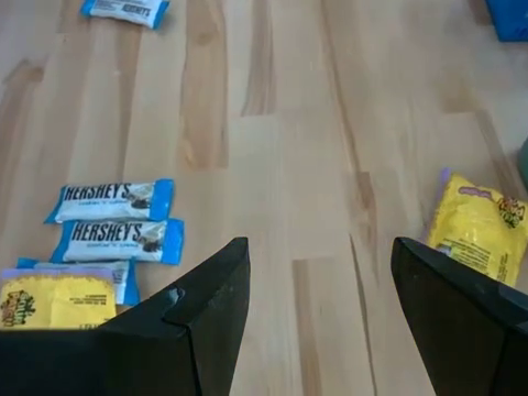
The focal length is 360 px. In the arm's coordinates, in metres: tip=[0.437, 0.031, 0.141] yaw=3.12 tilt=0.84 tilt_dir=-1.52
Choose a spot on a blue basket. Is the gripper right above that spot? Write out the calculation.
Blue basket: pixel (527, 20)
Where the gripper would land: (331, 324)
Gap right in the image ≈ 0.175 m
Gap up in the image ≈ 0.237 m
Image right, in the arm's axes = (cos(yaw), sin(yaw)) = (cos(3.12), sin(3.12)) = (-1.000, 0.022)
Image up, in the arm's axes = (-sin(yaw), cos(yaw)) = (-0.022, -1.000)
Move = gap right × image right + gap up × image up = 0.175 × (-1.000, 0.022) + 0.237 × (-0.022, -1.000) = (-0.180, -0.233) m
Target = tip + move = (0.437, 0.031) + (-0.180, -0.233) = (0.257, -0.202) m
Distance to move = √((-0.180)² + (-0.233)²) = 0.294 m
Lined up (within 0.02 m)? 0.294 ≥ 0.02, so no
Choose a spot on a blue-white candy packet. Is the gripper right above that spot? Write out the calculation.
Blue-white candy packet: pixel (95, 241)
Where the gripper would land: (331, 324)
Gap right in the image ≈ -0.167 m
Gap up in the image ≈ 0.055 m
Image right, in the arm's axes = (cos(yaw), sin(yaw)) = (cos(3.12), sin(3.12)) = (-1.000, 0.022)
Image up, in the arm's axes = (-sin(yaw), cos(yaw)) = (-0.022, -1.000)
Move = gap right × image right + gap up × image up = -0.167 × (-1.000, 0.022) + 0.055 × (-0.022, -1.000) = (0.166, -0.059) m
Target = tip + move = (0.437, 0.031) + (0.166, -0.059) = (0.603, -0.028) m
Distance to move = √(0.166² + (-0.059)²) = 0.176 m
Lined up (within 0.02 m)? 0.176 ≥ 0.02, so no
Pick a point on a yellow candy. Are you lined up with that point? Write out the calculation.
Yellow candy: pixel (483, 224)
Where the gripper would land: (331, 324)
Gap right in the image ≈ 0.104 m
Gap up in the image ≈ 0.060 m
Image right, in the arm's axes = (cos(yaw), sin(yaw)) = (cos(3.12), sin(3.12)) = (-1.000, 0.022)
Image up, in the arm's axes = (-sin(yaw), cos(yaw)) = (-0.022, -1.000)
Move = gap right × image right + gap up × image up = 0.104 × (-1.000, 0.022) + 0.060 × (-0.022, -1.000) = (-0.105, -0.058) m
Target = tip + move = (0.437, 0.031) + (-0.105, -0.058) = (0.332, -0.027) m
Distance to move = √((-0.105)² + (-0.058)²) = 0.120 m
Lined up (within 0.02 m)? 0.120 ≥ 0.02, so no
